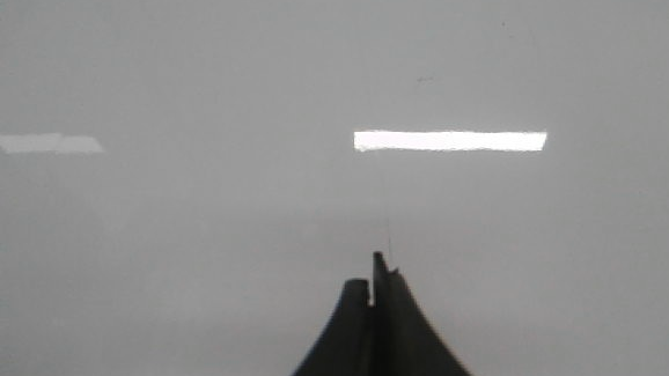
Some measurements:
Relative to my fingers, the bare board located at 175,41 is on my left.
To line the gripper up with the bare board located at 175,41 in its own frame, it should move 11.4 cm left and 2.2 cm up.
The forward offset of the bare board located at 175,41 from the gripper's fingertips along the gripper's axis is 23.2 cm.
